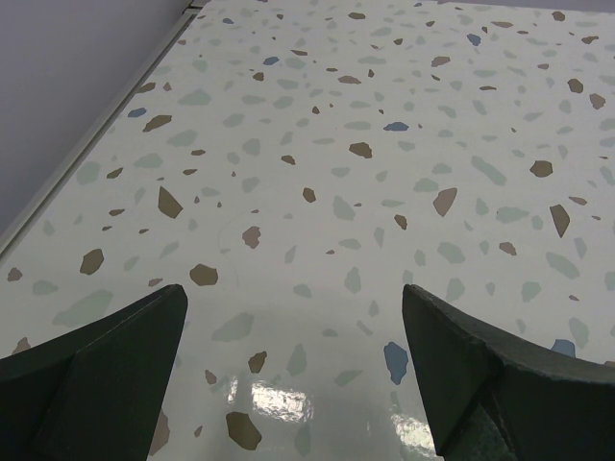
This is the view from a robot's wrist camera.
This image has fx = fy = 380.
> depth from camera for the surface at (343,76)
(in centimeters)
Somewhere near 33.7 centimeters.
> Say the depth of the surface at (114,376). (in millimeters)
Somewhere near 94 millimeters.
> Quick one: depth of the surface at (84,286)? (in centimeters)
22.9 centimeters or so.
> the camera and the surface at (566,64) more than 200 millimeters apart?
Yes
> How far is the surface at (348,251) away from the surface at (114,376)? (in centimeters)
About 16.1 centimeters, straight-line.
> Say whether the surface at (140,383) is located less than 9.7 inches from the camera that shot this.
Yes
